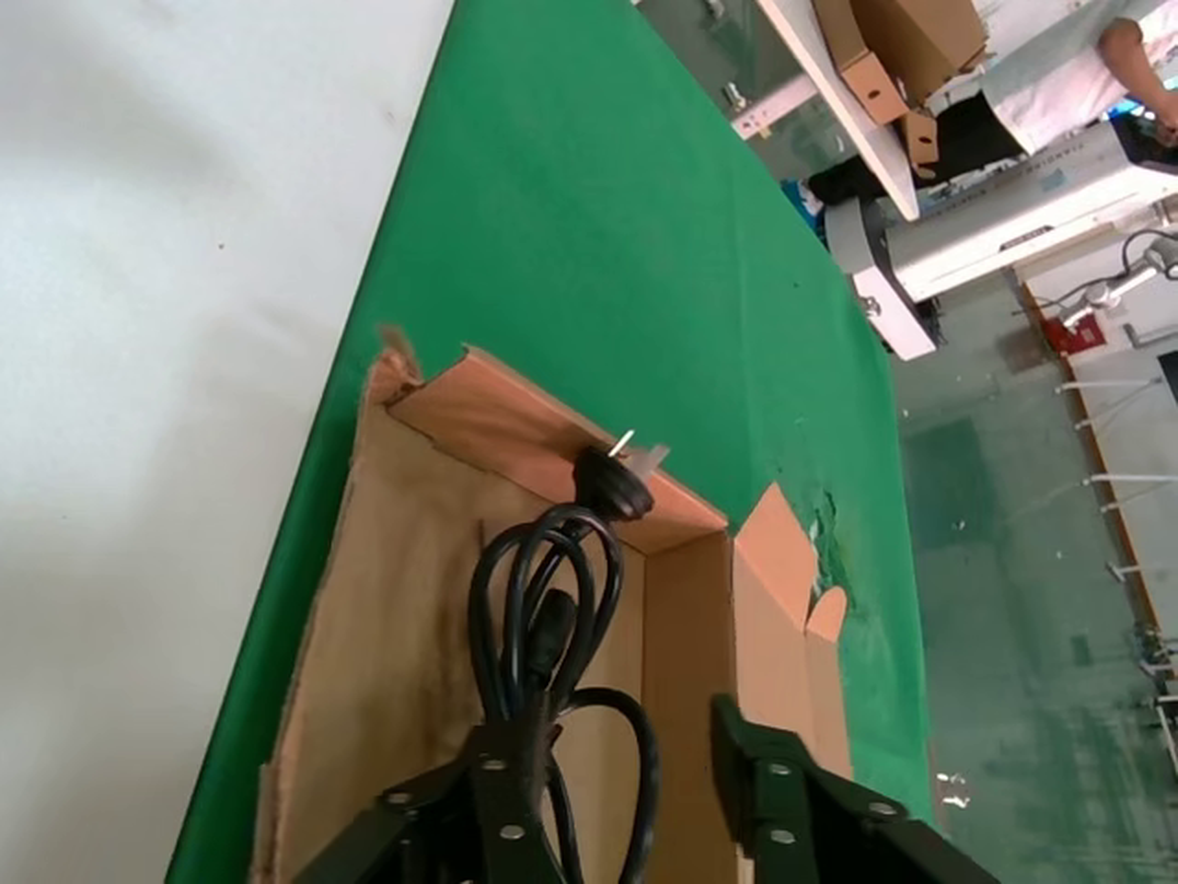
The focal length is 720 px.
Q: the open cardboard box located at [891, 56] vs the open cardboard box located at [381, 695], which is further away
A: open cardboard box located at [891, 56]
